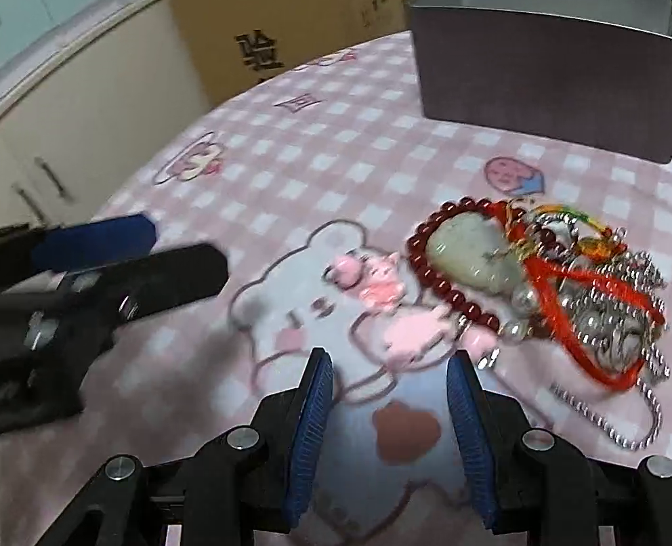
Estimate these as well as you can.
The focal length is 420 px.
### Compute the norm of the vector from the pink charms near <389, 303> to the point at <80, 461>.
~144 mm.

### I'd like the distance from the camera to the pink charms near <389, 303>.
~150 mm.

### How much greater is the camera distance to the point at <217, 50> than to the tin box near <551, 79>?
~691 mm.

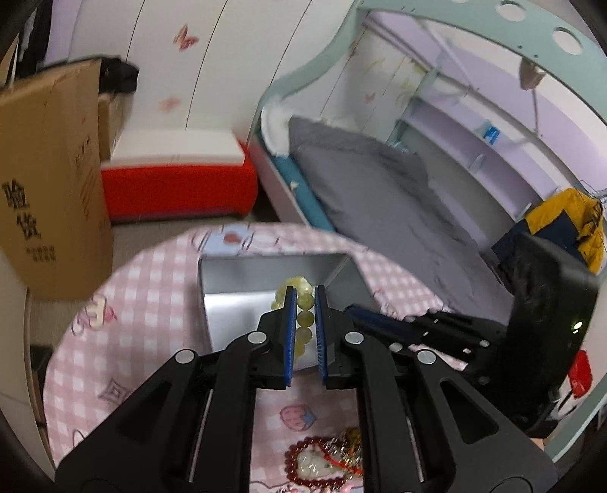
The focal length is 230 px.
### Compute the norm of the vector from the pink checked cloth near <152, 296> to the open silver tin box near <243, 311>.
~90 mm.

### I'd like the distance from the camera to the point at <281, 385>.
~65 mm.

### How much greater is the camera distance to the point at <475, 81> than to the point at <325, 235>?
~736 mm.

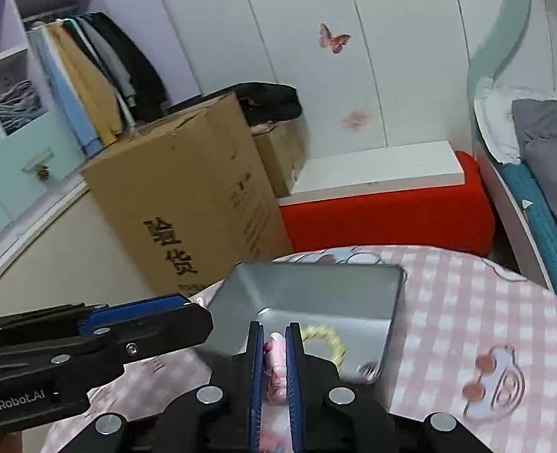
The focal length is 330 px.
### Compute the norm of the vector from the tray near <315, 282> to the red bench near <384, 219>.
~913 mm.

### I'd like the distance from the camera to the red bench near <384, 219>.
~1105 mm.

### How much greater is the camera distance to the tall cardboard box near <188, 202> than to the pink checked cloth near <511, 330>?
~625 mm.

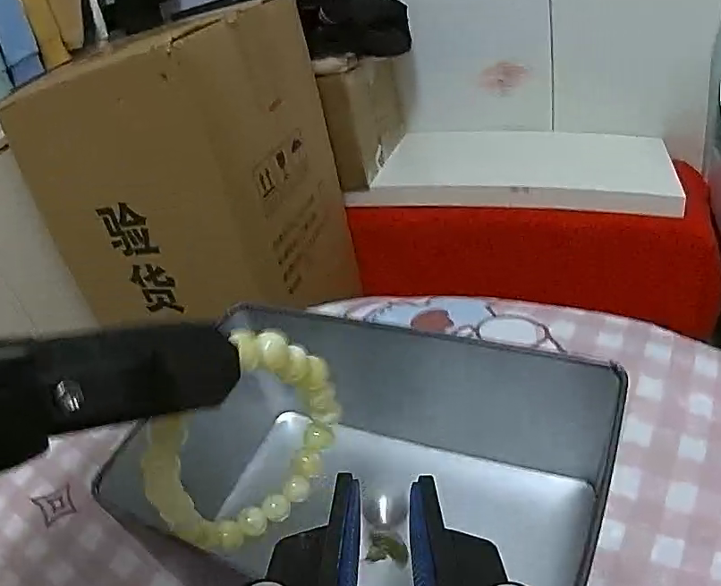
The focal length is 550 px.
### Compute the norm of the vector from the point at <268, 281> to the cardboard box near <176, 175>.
~215 mm.

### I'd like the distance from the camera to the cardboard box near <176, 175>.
~731 mm.

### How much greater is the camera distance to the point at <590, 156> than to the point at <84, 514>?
~874 mm.

